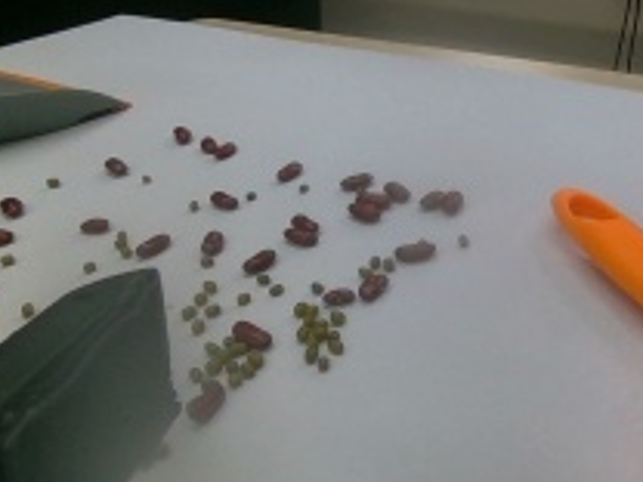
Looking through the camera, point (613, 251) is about 0.22 meters away.
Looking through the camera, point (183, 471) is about 0.18 meters away.
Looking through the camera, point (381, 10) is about 1.69 meters away.
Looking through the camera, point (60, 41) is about 0.62 meters away.
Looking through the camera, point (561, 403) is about 0.18 meters away.
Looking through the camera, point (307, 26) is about 1.43 meters away.
